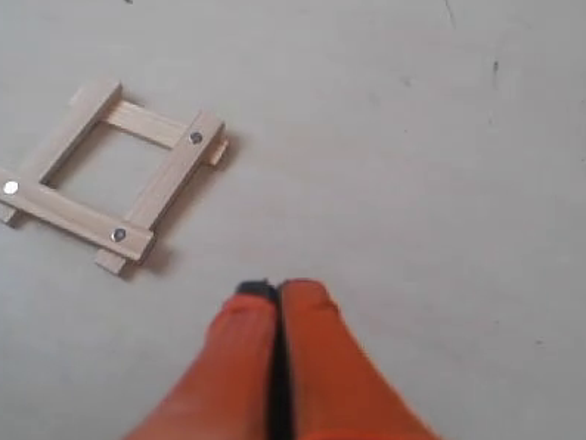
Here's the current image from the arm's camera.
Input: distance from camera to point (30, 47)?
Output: 19.9 inches.
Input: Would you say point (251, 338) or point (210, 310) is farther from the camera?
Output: Point (210, 310) is farther.
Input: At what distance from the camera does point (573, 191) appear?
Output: 16.7 inches, roughly.
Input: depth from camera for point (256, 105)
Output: 18.5 inches from the camera.
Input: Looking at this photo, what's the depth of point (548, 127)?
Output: Depth: 17.6 inches.
